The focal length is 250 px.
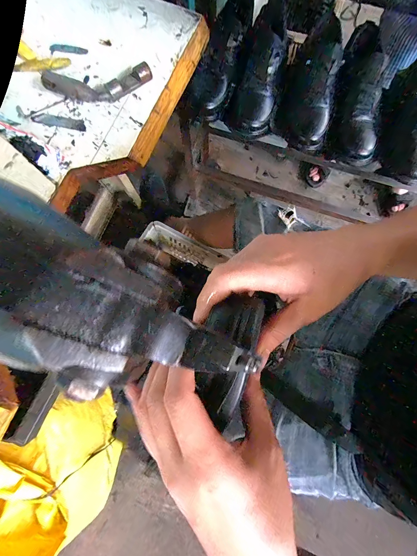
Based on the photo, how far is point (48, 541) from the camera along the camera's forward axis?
23.44 inches

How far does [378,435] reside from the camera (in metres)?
0.359

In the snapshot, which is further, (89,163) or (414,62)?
(414,62)

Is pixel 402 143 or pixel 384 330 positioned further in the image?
pixel 402 143

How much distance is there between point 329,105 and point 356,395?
0.581 meters

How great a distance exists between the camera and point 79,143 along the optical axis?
0.380m

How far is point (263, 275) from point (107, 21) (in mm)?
537

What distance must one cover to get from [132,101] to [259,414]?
464 millimetres

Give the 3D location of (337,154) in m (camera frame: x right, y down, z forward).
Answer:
(0.286, -0.274, 0.551)

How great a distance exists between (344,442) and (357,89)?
677mm

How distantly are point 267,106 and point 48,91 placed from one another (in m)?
0.431

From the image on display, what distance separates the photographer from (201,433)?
5.95 inches

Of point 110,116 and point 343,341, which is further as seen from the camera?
point 343,341

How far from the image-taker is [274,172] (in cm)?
120.4

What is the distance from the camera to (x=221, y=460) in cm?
14.7

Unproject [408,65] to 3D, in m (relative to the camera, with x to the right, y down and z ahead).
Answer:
(0.447, -0.476, 0.558)

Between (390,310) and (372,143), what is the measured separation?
383mm

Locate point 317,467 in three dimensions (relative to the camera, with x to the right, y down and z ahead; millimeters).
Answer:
(177, 308, 405)

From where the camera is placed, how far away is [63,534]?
23.74 inches

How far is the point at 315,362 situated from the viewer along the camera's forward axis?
0.453 meters

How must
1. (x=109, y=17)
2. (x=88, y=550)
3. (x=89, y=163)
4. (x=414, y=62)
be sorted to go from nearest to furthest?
(x=89, y=163) → (x=109, y=17) → (x=414, y=62) → (x=88, y=550)

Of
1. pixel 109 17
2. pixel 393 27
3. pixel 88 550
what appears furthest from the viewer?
pixel 88 550

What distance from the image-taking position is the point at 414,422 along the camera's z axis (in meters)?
0.347
